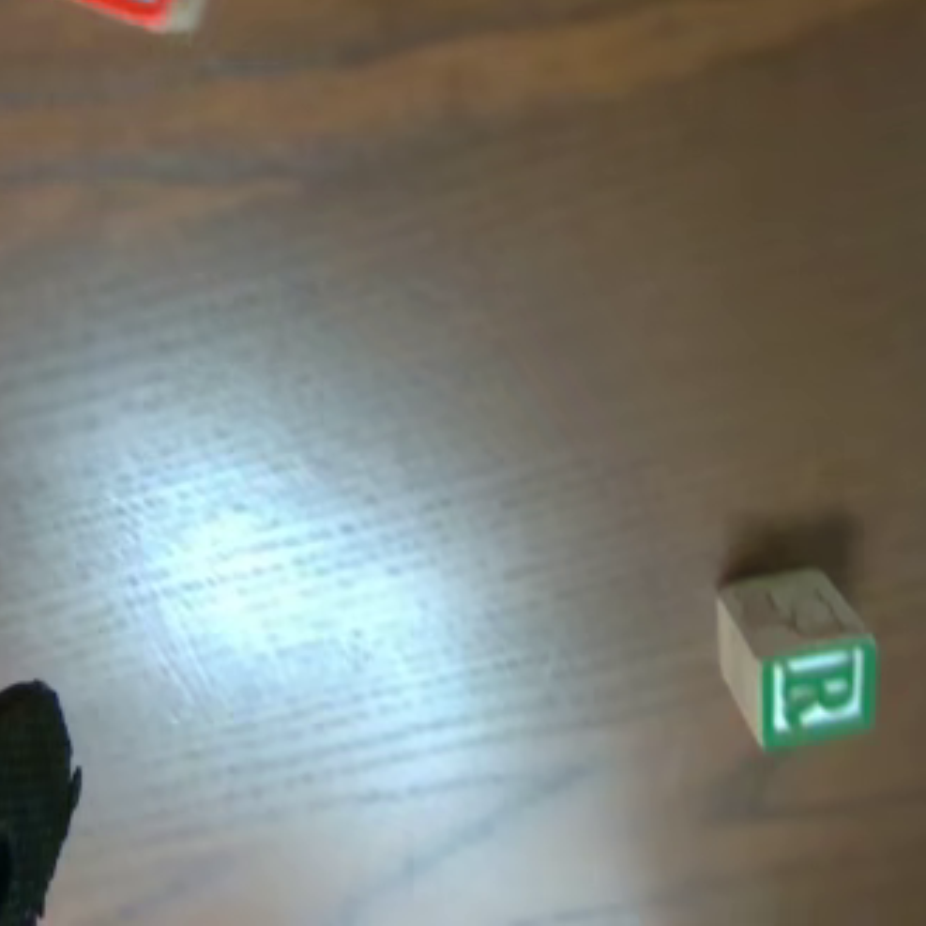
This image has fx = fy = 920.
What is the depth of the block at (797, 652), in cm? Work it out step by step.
Actual size ≈ 4.2 cm
Edges: (782, 575), (815, 741)
Size in the image = sqrt((815 - 782)^2 + (741 - 575)^2) = 169 px
Depth = focal length * actual size / size in the image = 920 * 4.2 / 169 = 22.9 cm
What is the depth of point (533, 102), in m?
0.19
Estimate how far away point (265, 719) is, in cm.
24.8
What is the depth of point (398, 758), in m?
0.26
